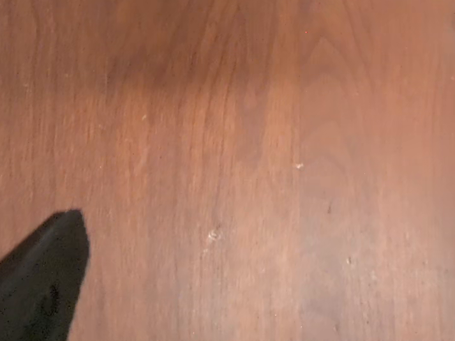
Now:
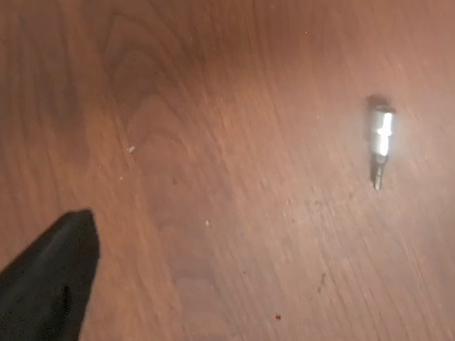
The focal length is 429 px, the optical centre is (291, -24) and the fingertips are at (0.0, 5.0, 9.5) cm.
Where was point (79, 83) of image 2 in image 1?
[272, 86]
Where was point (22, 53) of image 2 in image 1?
[228, 40]
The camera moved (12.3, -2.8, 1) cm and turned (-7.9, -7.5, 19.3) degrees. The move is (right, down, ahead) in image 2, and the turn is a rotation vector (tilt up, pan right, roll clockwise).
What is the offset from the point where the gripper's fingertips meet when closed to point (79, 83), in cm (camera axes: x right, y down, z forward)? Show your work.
Same point in image 1: (272, 86)
Lens distortion: small
Corrected for the turn = (272, 86) rotated by (7.9, 7.5, -19.3) degrees = (354, 17)
Shift in x = 354 - 79 = 275 px
Pixels from centre = 354 - 291 = 63 px
Depth = (focal length * move right - pixels from centre * move ahead) / shift = (429 * 12.3 - 63 * 1) / 275 = (5276.7 - 63) / 275 = 5213.7 / 275 = 19.0 cm
Right of the camera ~ -9.4 cm
Down from the camera ~ 4.4 cm
Offset = (right, down, depth) - fingertips = (-9.4, 4.4, 19.0) - (0.0, 5.0, 9.5) = (-9.4, -0.6, 9.5) cm
If I closed now, would that point be between the fingertips? no
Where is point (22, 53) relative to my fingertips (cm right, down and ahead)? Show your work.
Same point in image 1: (228, 40)
Lens distortion: small
Corrected for the turn = (228, 40) rotated by (7.9, 7.5, -19.3) degrees = (298, -11)
Shift in x = 298 - 22 = 276 px
Pixels from centre = 298 - 291 = 7 px
Depth = (focal length * move right - pixels from centre * move ahead) / shift = (429 * 12.3 - 7 * 1) / 276 = (5276.7 - 7) / 276 = 5269.7 / 276 = 19.1 cm
Right of the camera ~ -12.0 cm
Down from the camera ~ 3.2 cm
Offset = (right, down, depth) - fingertips = (-12.0, 3.2, 19.1) - (0.0, 5.0, 9.5) = (-12.0, -1.8, 9.6) cm
If I closed now, would that point be between the fingertips? no
